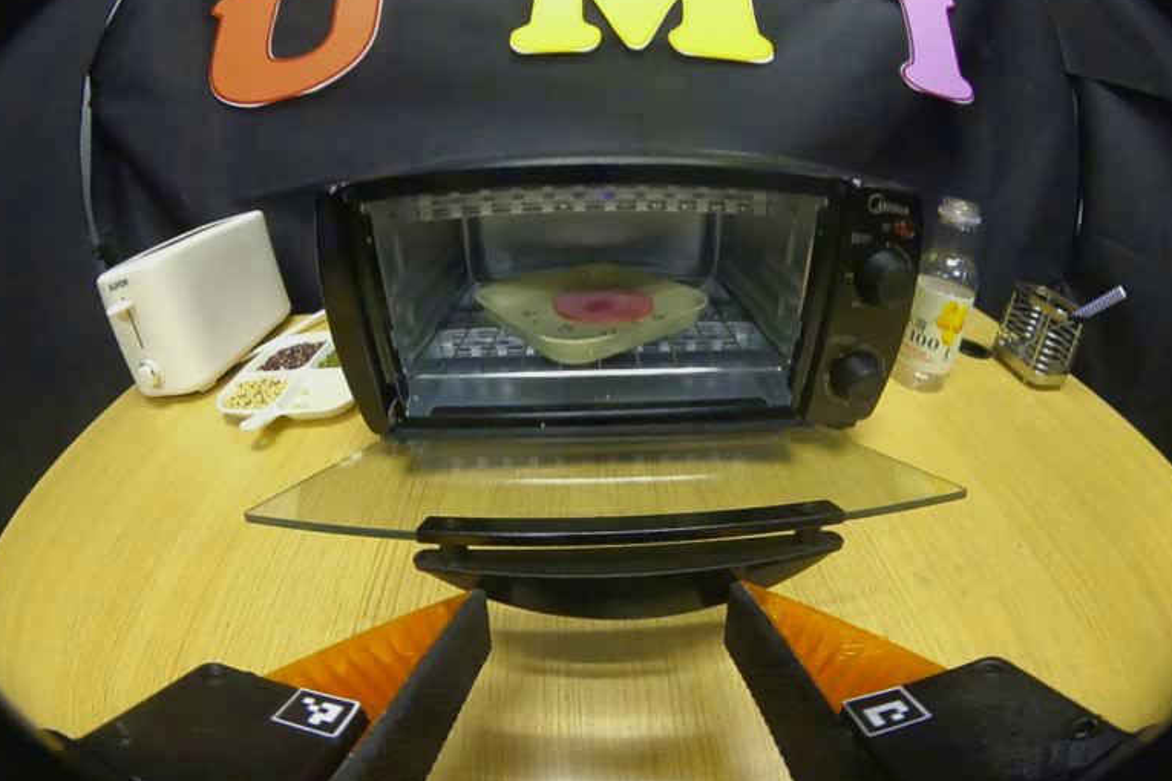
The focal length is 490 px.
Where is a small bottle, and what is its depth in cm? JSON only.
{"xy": [941, 299], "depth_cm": 30.7}
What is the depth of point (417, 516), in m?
0.255
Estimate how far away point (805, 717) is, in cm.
7.4
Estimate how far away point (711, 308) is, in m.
0.356
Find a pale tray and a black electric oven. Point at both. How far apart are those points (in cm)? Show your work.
Pale tray: at (543, 330), depth ≈ 30.3 cm
Black electric oven: at (619, 291), depth ≈ 35.7 cm
Offset across the image ≈ 6.4 cm
Depth offset = 35.7 - 30.3 = 5.4 cm
Distance = sqrt(offset across the image^2 + depth offset^2) = sqrt(6.4^2 + 5.4^2) = 8.4 cm
